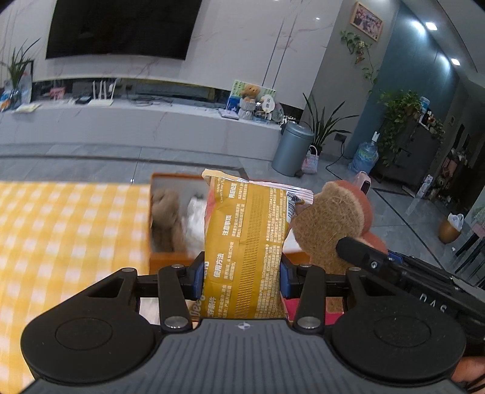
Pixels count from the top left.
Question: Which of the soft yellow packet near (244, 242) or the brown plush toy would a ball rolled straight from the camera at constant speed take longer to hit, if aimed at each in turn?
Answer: The brown plush toy.

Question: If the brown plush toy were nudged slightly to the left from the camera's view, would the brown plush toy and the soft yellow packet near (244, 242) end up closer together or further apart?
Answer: Further apart.

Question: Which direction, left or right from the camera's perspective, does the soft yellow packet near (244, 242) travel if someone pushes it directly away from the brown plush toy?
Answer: Right.

